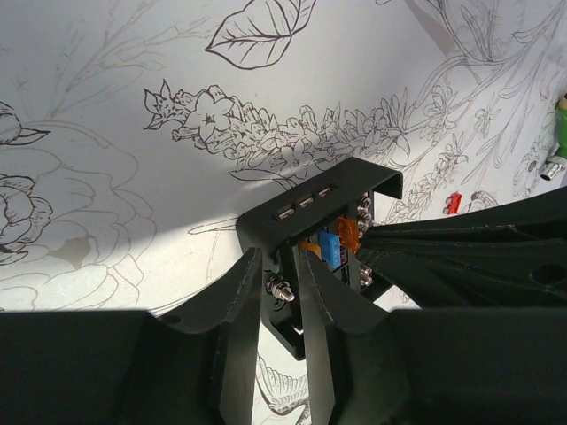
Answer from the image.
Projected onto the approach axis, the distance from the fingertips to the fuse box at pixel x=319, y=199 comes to 3.2 cm.
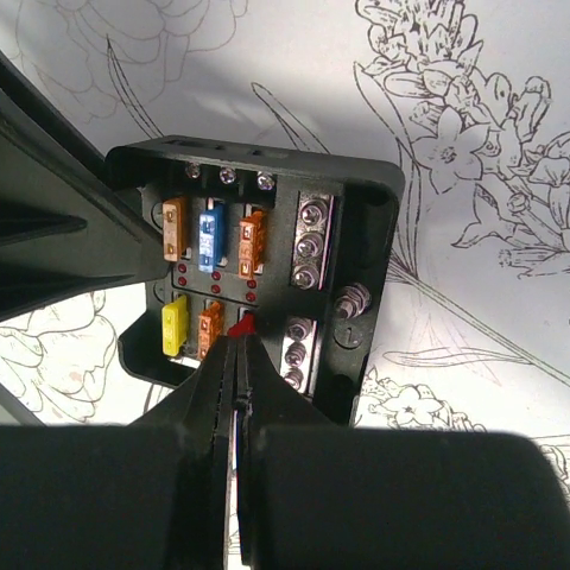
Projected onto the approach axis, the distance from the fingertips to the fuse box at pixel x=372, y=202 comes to 1.7 cm.
